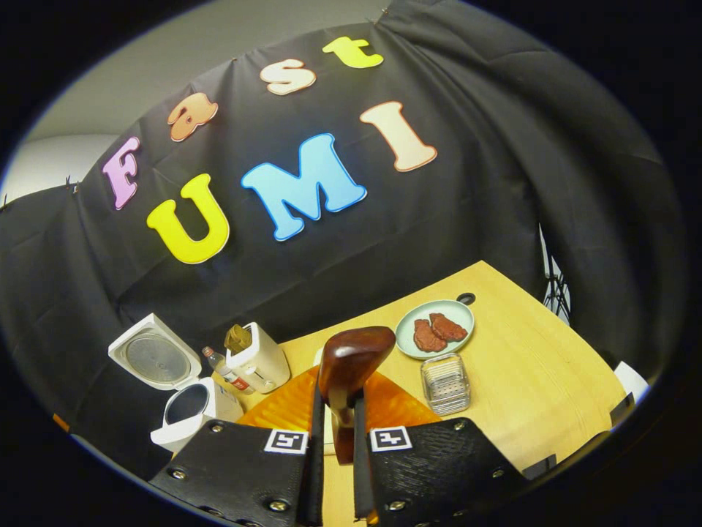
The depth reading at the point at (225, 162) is 64.8 centimeters.
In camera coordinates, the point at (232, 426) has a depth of 5.8 centimeters.
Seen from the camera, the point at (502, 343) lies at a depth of 39.7 centimeters.
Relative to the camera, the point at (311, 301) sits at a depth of 84.1 centimeters.
